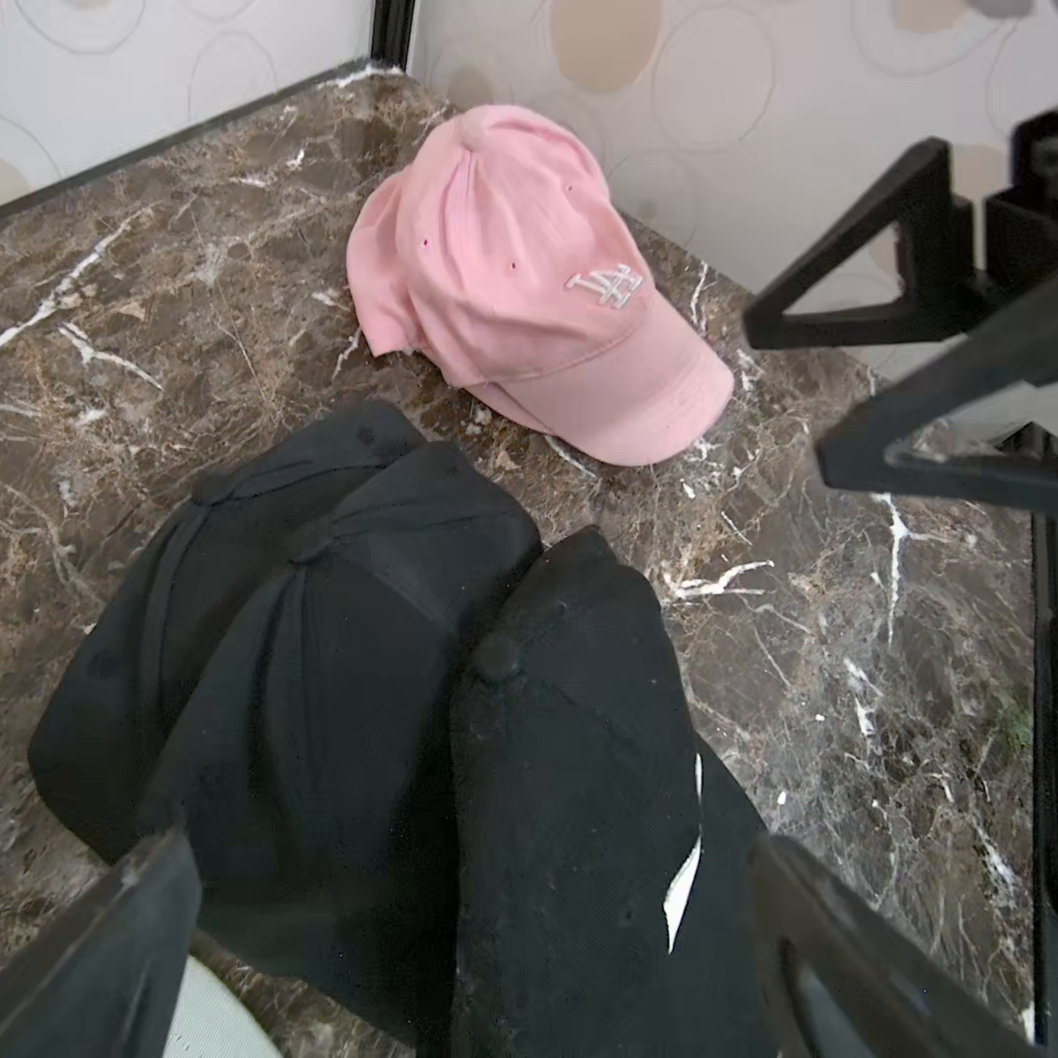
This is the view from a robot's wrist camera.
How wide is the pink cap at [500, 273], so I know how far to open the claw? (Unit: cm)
14.4 cm

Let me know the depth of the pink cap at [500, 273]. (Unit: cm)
35.6 cm

